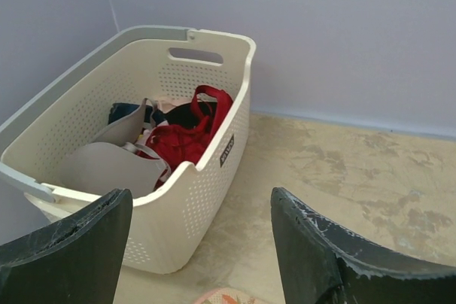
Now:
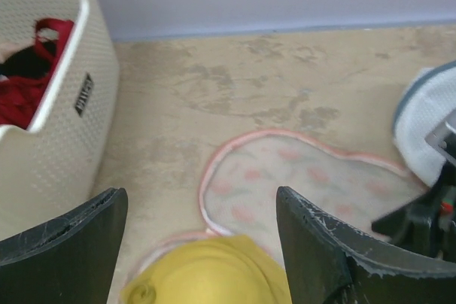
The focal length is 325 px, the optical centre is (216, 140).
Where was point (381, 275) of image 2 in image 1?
on the gripper
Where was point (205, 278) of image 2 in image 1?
out of view
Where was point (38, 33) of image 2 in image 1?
[196, 95]
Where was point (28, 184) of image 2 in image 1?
[181, 208]
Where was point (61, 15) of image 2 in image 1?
[215, 85]
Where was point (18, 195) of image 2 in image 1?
[174, 214]
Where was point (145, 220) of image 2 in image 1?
[248, 268]
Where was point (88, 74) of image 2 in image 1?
[233, 135]
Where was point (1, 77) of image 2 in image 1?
[164, 122]
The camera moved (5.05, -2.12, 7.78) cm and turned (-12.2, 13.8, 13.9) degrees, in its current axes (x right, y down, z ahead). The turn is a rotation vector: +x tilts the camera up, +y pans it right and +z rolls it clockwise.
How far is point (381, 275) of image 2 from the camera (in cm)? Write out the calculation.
Same point in image 1: it moves with the camera, so can't triangulate
Depth ~ 5.6 cm
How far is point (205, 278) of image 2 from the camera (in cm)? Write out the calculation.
Same point in image 1: out of view, so can't triangulate
Depth ~ 31.9 cm
